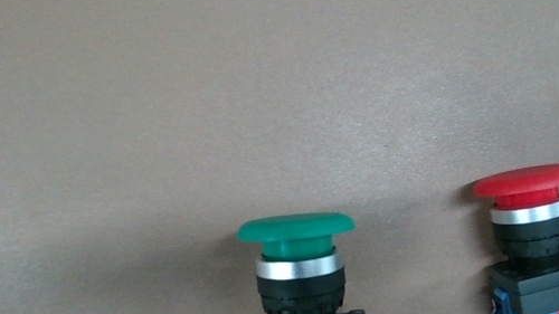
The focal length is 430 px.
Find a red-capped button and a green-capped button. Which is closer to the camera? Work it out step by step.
Red-capped button: pixel (529, 187), depth ≈ 15.4 cm
Green-capped button: pixel (297, 237), depth ≈ 13.3 cm
Depths: 13.3 < 15.4
Closer to the camera: green-capped button
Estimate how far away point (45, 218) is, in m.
0.172
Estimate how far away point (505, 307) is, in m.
0.172
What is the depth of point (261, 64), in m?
0.175
